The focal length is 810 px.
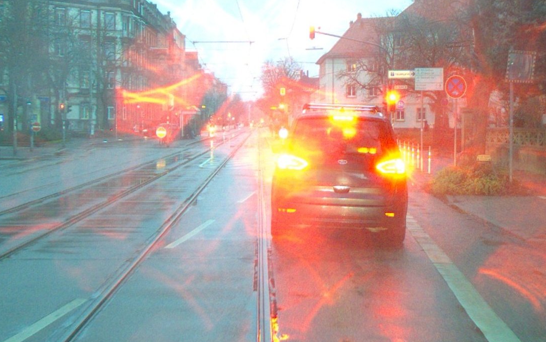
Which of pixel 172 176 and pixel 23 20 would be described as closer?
pixel 172 176

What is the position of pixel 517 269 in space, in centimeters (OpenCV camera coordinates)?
(287, 110, 943)

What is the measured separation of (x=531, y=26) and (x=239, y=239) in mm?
16034

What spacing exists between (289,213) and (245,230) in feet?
1.97

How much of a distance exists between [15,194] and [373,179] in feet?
36.7

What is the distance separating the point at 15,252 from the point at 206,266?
9.05ft

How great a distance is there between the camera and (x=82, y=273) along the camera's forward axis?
853 cm

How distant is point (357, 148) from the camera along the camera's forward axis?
1033cm

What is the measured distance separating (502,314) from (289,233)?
3.93 m

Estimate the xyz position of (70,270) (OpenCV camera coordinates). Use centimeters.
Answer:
(-214, 100, 874)

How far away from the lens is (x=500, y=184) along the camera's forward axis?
747 inches

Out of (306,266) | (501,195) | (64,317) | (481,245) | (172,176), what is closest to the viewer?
(64,317)

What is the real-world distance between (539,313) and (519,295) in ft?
2.24

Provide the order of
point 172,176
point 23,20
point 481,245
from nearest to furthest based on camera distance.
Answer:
point 481,245 → point 172,176 → point 23,20

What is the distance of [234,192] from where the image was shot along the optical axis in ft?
34.0

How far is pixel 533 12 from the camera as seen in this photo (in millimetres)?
24002

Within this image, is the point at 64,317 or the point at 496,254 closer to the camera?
the point at 64,317

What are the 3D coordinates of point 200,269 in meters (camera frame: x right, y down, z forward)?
(-0.78, 1.01, 8.89)

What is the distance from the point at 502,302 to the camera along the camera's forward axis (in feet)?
24.1

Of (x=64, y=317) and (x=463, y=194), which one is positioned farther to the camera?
(x=463, y=194)

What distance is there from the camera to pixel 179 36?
51.9m

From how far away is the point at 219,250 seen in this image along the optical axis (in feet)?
33.3

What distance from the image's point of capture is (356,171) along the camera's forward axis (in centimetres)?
1035
